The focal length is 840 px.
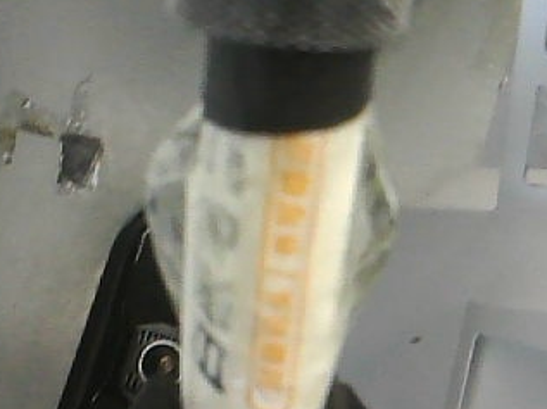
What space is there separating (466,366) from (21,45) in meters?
0.743

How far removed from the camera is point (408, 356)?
0.615 meters

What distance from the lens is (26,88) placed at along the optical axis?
3.476 ft

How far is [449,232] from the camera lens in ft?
2.063

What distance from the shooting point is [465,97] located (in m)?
1.284

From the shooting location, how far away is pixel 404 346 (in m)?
0.620

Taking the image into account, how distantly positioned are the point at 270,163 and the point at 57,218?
1004mm

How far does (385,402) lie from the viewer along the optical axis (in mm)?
615

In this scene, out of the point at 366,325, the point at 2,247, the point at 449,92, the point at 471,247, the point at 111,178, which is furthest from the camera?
the point at 449,92

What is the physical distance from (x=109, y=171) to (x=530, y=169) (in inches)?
24.96

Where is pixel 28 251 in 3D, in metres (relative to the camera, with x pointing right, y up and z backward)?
(-0.298, -0.057, -1.021)

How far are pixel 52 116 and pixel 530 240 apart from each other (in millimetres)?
686

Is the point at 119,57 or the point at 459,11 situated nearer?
the point at 119,57

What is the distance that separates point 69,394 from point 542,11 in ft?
2.276

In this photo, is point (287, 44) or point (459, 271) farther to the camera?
point (459, 271)

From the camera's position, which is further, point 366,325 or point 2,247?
point 2,247

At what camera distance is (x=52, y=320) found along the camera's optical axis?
1.013 meters

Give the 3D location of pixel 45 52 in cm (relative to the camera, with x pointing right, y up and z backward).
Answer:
(-28.8, 19.1, -107.7)

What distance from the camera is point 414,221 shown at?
0.663m

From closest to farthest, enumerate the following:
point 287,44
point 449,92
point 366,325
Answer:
point 287,44, point 366,325, point 449,92

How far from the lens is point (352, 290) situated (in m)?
0.090

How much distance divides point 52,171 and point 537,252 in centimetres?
67.2

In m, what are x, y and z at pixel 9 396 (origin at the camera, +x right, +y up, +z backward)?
(-0.309, -0.224, -0.974)
